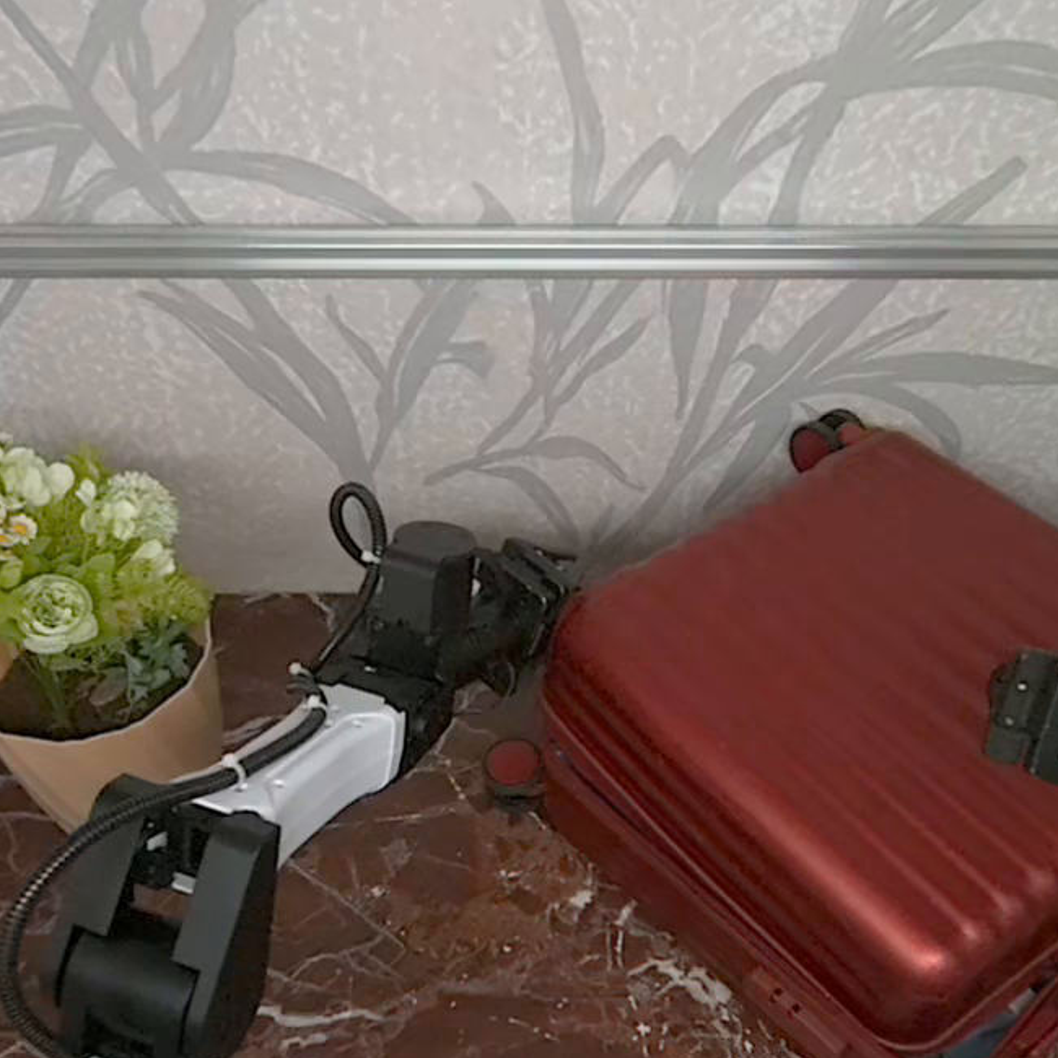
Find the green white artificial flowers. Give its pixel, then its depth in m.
(75, 563), 0.866 m
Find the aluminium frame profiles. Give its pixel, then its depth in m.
(33, 251), 0.957 m
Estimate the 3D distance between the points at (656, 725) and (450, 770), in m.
0.291
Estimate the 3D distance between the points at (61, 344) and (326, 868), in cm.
51.2
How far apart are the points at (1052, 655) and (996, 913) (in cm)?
18.6
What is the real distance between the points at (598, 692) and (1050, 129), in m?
0.554
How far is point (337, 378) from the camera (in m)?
1.080
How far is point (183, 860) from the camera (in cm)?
61.4
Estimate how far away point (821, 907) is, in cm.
78.7
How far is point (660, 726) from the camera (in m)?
0.865
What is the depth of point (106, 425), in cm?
111.7
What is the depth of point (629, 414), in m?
1.114
